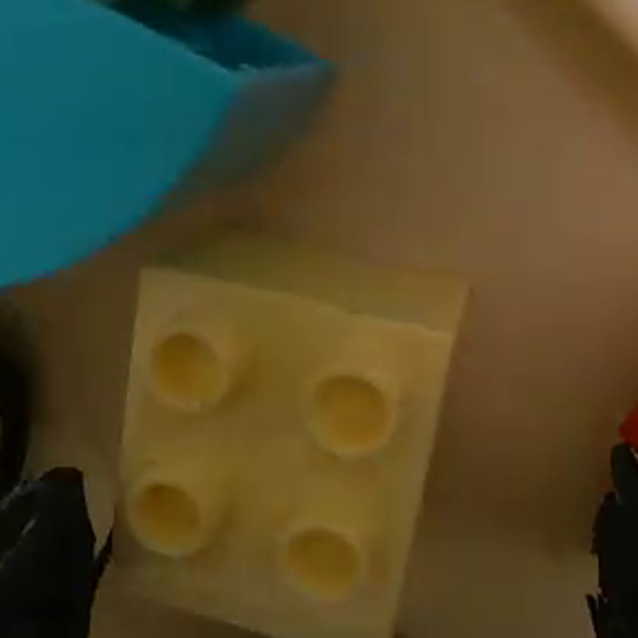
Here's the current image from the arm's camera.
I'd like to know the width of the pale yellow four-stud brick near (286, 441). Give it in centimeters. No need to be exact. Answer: 3 centimeters
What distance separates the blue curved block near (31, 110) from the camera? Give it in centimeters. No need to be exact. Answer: 7 centimeters
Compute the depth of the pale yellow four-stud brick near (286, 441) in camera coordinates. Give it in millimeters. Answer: 86 millimeters
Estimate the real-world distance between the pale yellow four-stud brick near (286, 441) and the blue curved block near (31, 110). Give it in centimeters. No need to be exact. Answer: 4 centimeters
